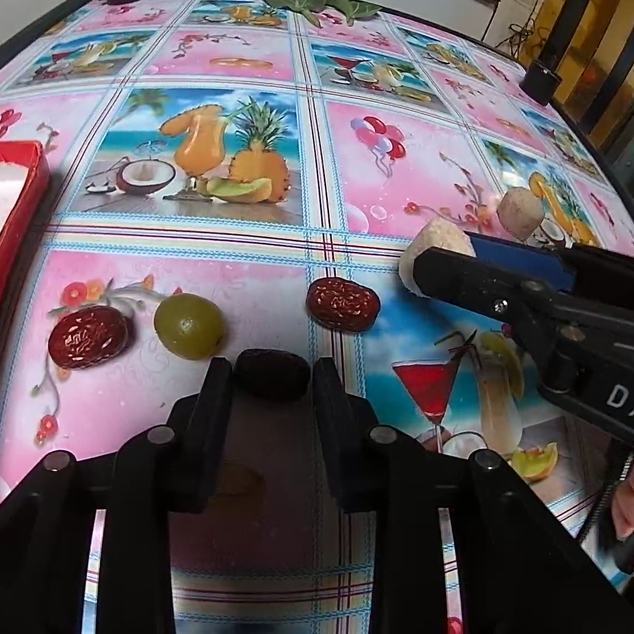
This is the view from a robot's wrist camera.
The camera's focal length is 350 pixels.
With the gripper at the image centre, which of its sides is more likely to bump the red date at <89, 336>, left or right?
A) left
B) right
Answer: A) left
If this photo were flipped top-to-bottom, would the green round fruit at <189, 326> be to the left or right of the red date at <89, 336>?
A) left
B) right
Answer: B) right
I want a half-size crop that excludes the part of the red tray at <4, 269>. Which half do I discard, left or right?
A) left
B) right
Answer: A) left
